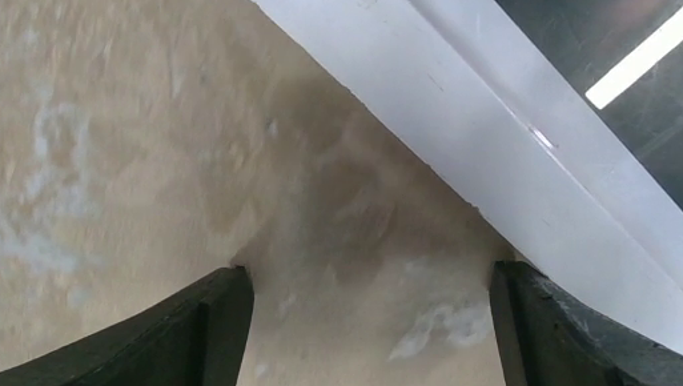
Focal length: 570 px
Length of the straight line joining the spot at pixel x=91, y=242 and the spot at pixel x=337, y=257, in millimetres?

From the spot at pixel x=91, y=242 to the spot at pixel x=337, y=257 it is 63 millimetres.

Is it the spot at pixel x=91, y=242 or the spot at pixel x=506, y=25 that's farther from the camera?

In this photo, of the spot at pixel x=91, y=242 and the spot at pixel x=506, y=25, the more distant one is the spot at pixel x=91, y=242.

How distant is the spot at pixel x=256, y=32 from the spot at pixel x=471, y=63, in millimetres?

The spot at pixel x=471, y=63 and the spot at pixel x=256, y=32 are 48 millimetres apart.

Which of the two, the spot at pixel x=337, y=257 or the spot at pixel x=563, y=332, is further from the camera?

Ranking the spot at pixel x=337, y=257 and the spot at pixel x=563, y=332 by depth, the farther comes out as the spot at pixel x=337, y=257.

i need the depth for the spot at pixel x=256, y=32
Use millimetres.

The z-distance from the camera to the spot at pixel x=256, y=32 is 127 millimetres.

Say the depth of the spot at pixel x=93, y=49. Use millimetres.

The camera sees the spot at pixel x=93, y=49 at a depth of 132 millimetres.

